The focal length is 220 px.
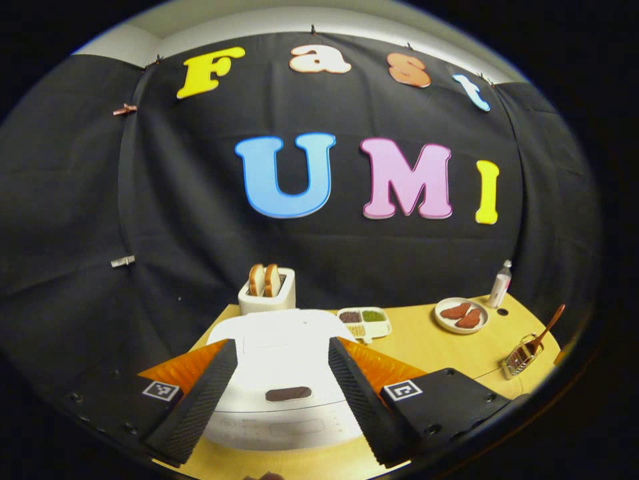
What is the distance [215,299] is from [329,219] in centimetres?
53.3

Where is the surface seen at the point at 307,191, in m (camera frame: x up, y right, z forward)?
(0.174, -0.033, 0.659)

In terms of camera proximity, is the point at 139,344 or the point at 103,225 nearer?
the point at 103,225

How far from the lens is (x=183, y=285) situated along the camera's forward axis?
67.3 centimetres

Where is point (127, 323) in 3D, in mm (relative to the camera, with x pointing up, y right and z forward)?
(-364, -700, 492)

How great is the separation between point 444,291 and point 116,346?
1312 millimetres

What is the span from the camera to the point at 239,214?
66.1cm

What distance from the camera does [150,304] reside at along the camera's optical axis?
2.016 feet

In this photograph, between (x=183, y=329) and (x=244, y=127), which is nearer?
(x=244, y=127)

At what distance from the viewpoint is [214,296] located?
70.5 cm

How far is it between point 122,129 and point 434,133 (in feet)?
4.052

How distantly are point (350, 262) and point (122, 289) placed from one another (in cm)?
84.8

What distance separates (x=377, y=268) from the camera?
72.5cm

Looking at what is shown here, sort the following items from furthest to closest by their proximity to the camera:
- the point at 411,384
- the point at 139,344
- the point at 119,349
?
the point at 139,344 → the point at 119,349 → the point at 411,384

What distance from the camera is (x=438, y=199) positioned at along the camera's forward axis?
676 millimetres

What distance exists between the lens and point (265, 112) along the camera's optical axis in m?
0.591

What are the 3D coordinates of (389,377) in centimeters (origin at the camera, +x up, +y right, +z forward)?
(-8.0, 4.2, 8.6)

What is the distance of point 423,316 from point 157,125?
1.249 m

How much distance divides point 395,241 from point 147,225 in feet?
2.970

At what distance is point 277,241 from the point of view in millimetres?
685

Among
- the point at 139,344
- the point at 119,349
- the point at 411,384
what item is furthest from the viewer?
the point at 139,344

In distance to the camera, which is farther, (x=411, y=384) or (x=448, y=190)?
(x=448, y=190)

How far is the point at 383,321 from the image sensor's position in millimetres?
590
